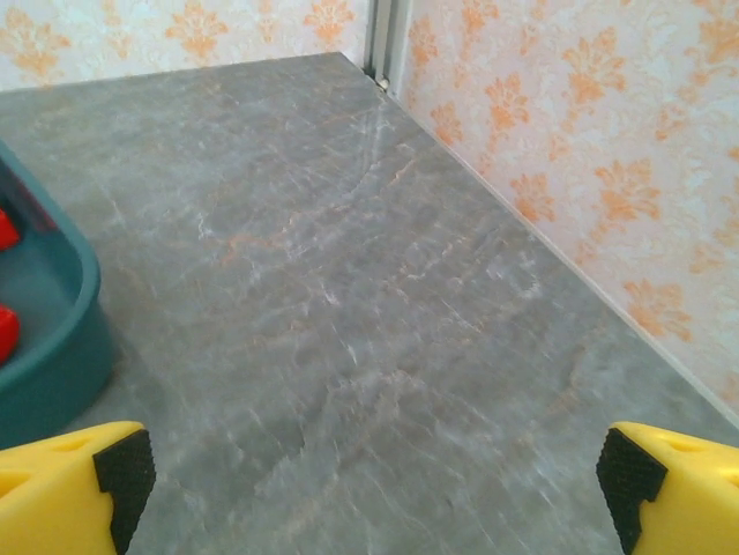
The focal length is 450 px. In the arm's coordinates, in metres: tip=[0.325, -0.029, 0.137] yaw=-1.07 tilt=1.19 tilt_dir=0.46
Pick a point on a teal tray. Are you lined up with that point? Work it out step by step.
Teal tray: at (54, 375)
Where the gripper would land if lowered straight down: below the image
Gap right in the image ≈ -0.123 m
Gap up in the image ≈ 0.055 m
Image right, in the arm's axes = (cos(yaw), sin(yaw)) = (cos(-1.07), sin(-1.07)) = (0.480, -0.877)
Image up, in the arm's axes = (-sin(yaw), cos(yaw)) = (0.877, 0.480)
Move = gap right × image right + gap up × image up = -0.123 × (0.480, -0.877) + 0.055 × (0.877, 0.480) = (-0.011, 0.134) m
Target = tip + move = (0.325, -0.029) + (-0.011, 0.134) = (0.314, 0.105) m
Distance to move = √((-0.011)² + 0.134²) = 0.134 m
Lined up (within 0.02 m)? 0.134 ≥ 0.02, so no
